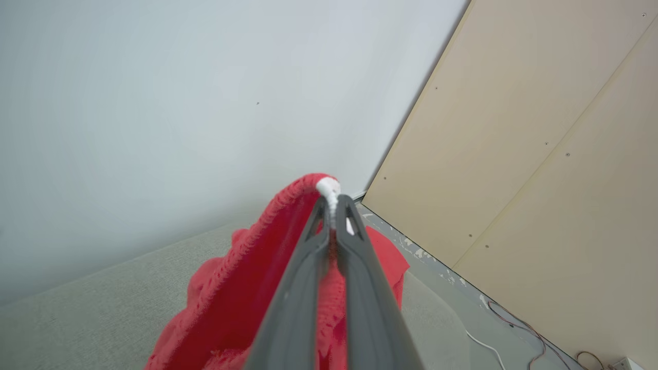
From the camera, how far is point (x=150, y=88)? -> around 0.353 m
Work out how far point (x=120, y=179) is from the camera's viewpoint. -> around 0.385 m
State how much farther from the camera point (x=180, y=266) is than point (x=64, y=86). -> around 0.099 m
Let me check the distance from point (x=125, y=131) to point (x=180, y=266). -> around 0.215 m
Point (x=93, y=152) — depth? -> around 0.341 m
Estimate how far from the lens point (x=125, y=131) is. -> around 0.358 m
